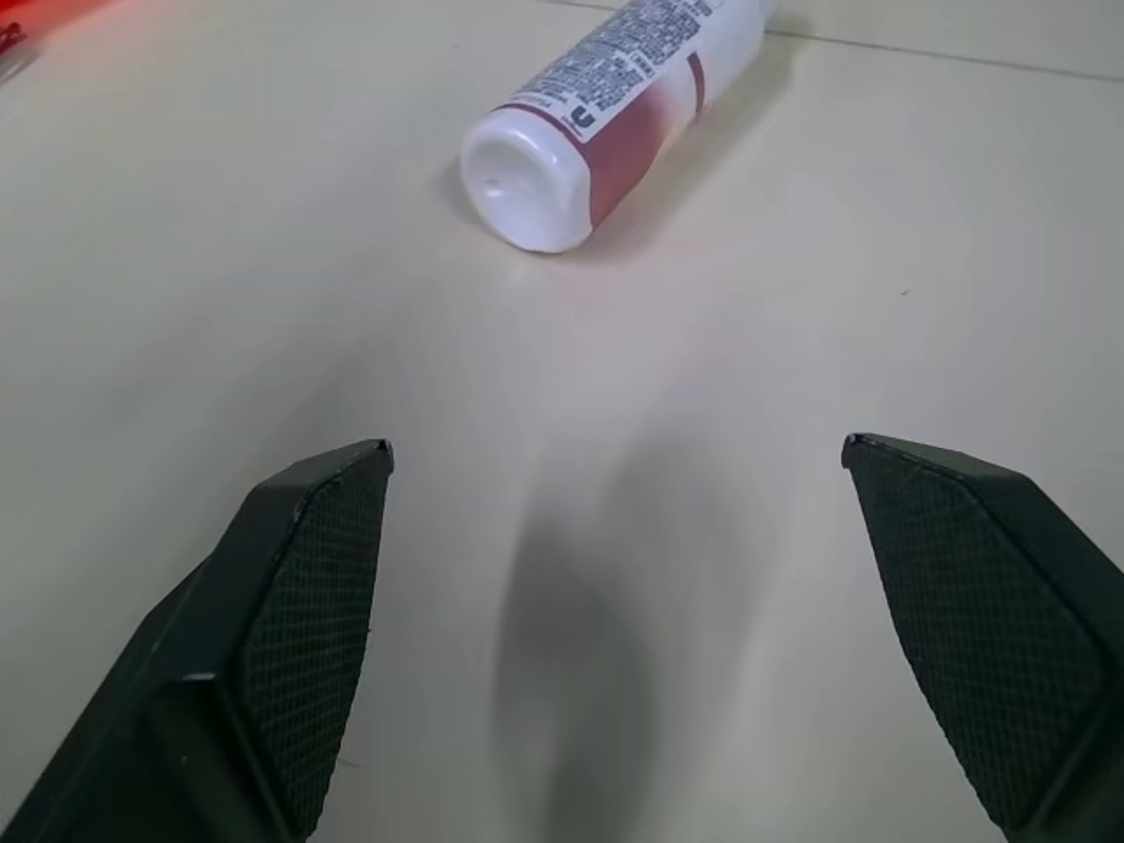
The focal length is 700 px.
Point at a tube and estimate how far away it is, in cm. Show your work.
Position in the image: (606, 115)
Edges: (567, 52), (664, 149)
Size in pixels = √((664 − 567)² + (149 − 52)²) = 137 px
Physical size ≈ 3.6 cm
Distance from the camera = focal length × physical size / size in pixels = 700 × 3.6 / 137 = 18.4 cm
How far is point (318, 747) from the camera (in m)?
0.069
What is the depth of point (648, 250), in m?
0.194
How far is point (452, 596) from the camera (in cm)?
13.5
